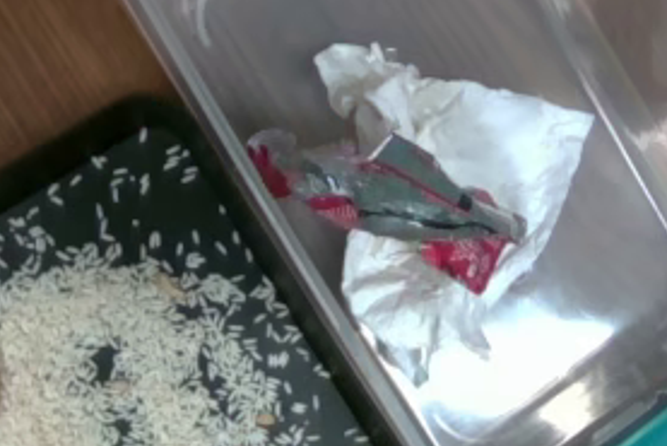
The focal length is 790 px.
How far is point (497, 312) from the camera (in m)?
0.39
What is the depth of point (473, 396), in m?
0.38
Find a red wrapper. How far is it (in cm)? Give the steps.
Position in the image: (381, 206)
Endpoints: (364, 231), (407, 142)
Span in the image = √((407 − 364)² + (231 − 142)²) = 99 px
True span ≈ 3.8 cm
Depth = focal length × true span / span in the image = 790 × 3.8 / 99 = 30.3 cm
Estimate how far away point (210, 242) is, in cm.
36.7
